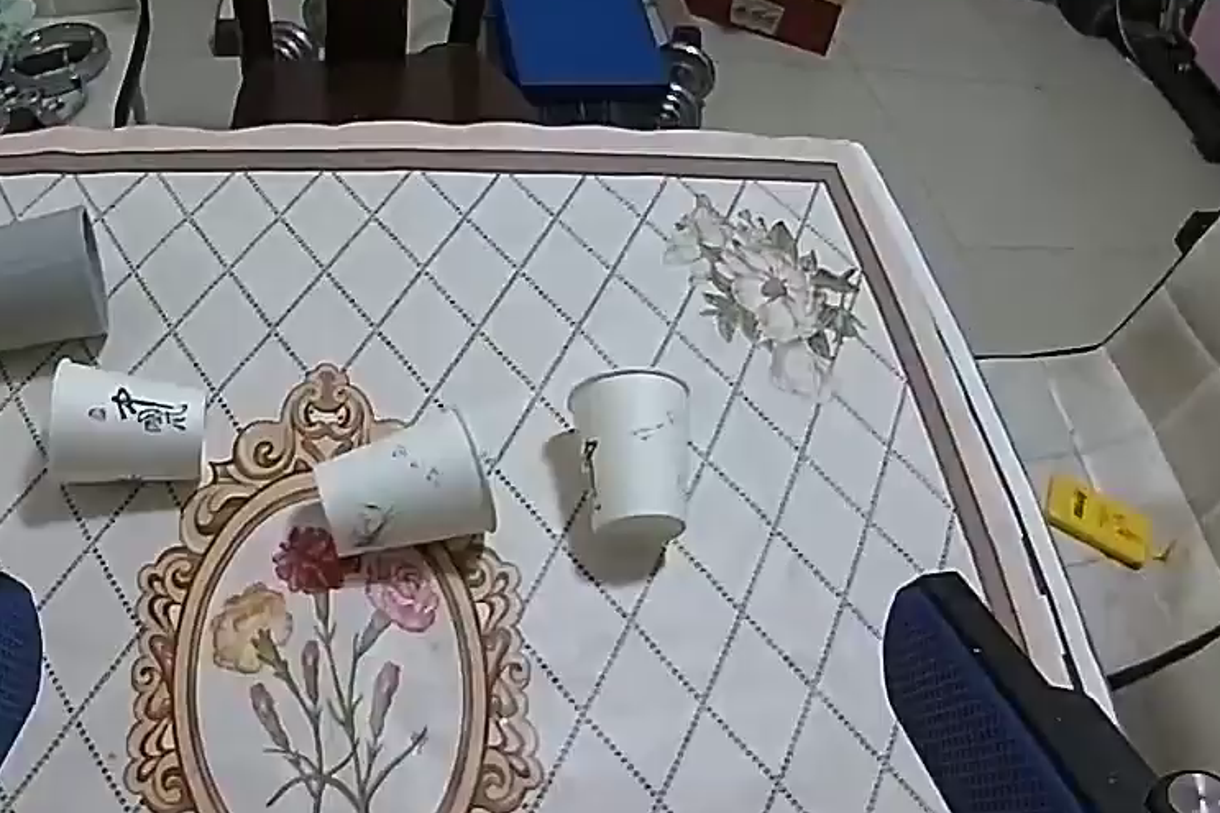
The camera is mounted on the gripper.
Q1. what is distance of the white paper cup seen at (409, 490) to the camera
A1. 53.7 centimeters

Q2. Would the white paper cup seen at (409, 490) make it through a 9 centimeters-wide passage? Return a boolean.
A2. True

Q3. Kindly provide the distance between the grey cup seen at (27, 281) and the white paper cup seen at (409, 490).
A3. 27.6 centimeters

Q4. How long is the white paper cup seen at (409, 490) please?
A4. 9.0 centimeters

